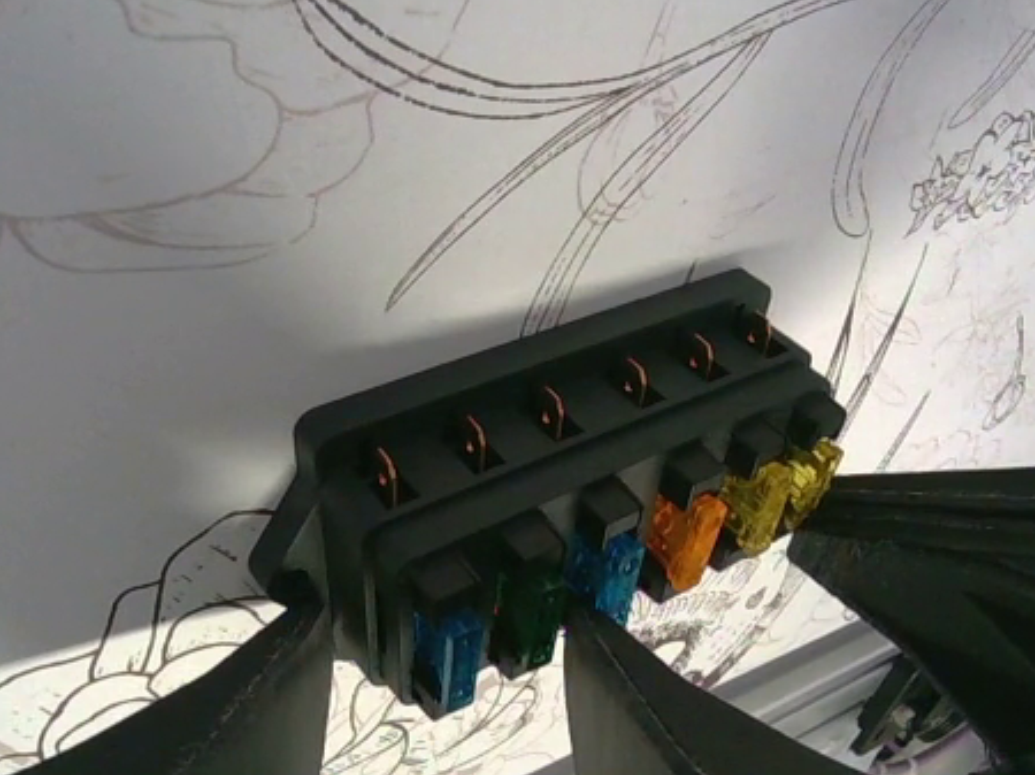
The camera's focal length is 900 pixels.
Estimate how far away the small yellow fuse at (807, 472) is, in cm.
16.0
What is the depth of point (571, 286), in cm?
14.9
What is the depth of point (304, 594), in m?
0.150
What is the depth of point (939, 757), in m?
0.498
